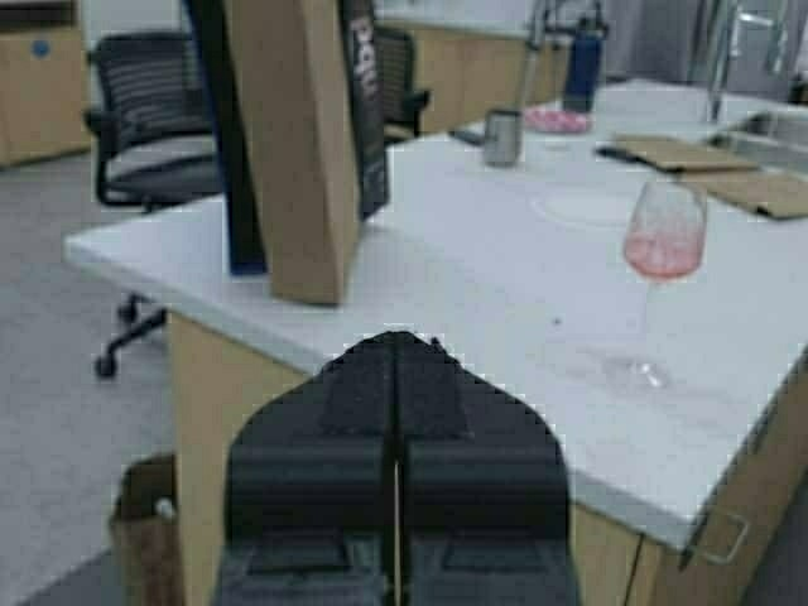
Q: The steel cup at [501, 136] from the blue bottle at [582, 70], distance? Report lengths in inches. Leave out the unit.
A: 26.1
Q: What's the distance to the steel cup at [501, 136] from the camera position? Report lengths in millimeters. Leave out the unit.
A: 1638
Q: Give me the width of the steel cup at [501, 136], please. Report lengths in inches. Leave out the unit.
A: 2.9
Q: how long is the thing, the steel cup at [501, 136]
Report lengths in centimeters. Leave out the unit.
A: 11.4
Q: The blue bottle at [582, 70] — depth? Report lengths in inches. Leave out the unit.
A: 85.4
